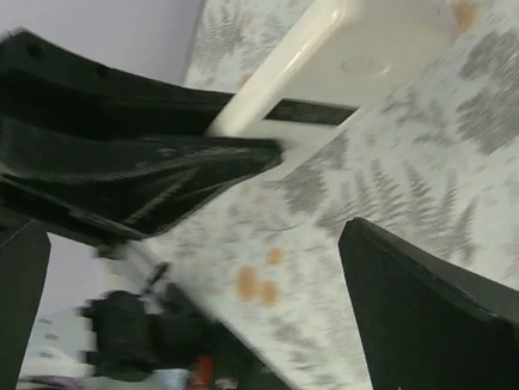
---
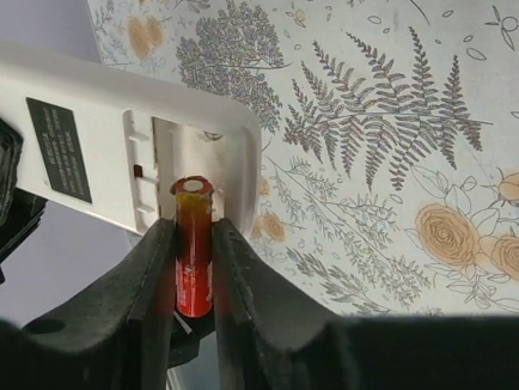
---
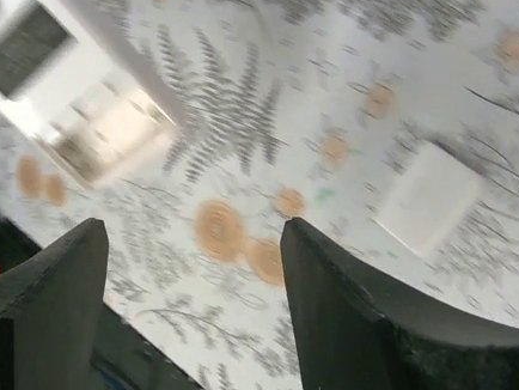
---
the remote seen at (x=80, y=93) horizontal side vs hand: left
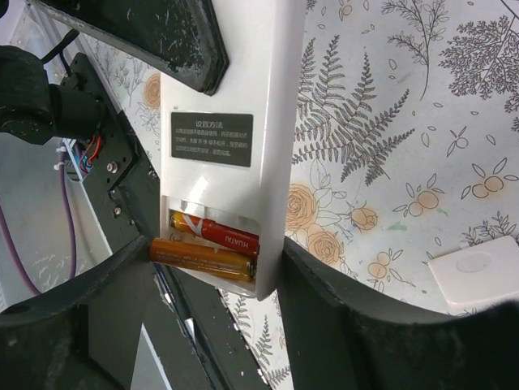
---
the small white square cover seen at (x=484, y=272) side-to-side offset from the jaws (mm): right by 166
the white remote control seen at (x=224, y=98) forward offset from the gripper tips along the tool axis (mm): 18
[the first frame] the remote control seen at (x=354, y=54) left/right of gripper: right
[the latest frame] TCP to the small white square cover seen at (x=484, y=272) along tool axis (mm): 21
